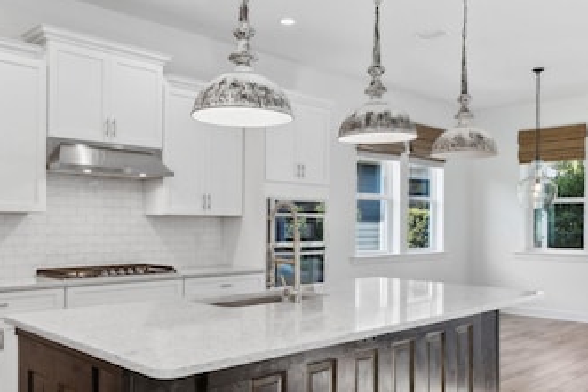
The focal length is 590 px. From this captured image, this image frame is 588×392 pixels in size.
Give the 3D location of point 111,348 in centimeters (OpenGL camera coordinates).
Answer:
(-57, -48, -181)

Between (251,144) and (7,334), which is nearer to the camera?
(7,334)

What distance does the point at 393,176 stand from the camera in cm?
757

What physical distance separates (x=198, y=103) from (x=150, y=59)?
7.61 ft

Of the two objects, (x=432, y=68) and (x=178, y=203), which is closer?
(x=178, y=203)

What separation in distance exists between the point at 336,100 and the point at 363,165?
909 millimetres

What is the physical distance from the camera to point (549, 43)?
5597 mm

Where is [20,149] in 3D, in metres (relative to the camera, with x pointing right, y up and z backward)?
(-1.79, 0.29, -3.92)

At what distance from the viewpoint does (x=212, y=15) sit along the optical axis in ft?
16.1

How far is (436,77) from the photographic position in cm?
689

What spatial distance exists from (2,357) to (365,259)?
13.9 feet

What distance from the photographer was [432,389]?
116 inches

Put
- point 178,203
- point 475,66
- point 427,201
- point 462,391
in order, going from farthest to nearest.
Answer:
point 427,201
point 475,66
point 178,203
point 462,391

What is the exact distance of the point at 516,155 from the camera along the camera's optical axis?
828cm

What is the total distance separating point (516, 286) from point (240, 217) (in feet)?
15.3

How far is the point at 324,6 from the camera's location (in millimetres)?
4719

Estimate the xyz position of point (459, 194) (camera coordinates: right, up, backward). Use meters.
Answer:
(2.40, 0.01, -8.54)

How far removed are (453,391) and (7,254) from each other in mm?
3119

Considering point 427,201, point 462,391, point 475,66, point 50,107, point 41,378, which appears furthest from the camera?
point 427,201

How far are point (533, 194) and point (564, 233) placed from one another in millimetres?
901

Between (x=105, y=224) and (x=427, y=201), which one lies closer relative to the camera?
(x=105, y=224)

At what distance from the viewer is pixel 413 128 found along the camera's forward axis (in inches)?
122

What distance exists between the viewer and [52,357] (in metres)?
2.16
